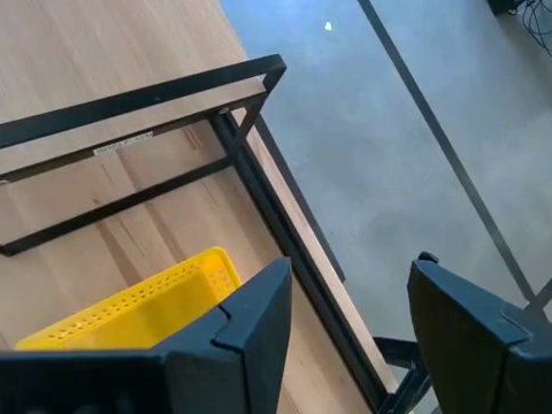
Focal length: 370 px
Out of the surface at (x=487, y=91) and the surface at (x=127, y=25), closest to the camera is the surface at (x=127, y=25).
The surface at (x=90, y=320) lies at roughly 12 inches from the camera.
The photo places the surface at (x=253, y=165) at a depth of 15 inches.
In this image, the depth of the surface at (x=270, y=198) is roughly 15 inches.
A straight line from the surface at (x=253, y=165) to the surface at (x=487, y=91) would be 81 inches long.
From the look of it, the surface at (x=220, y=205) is 15 inches from the camera.
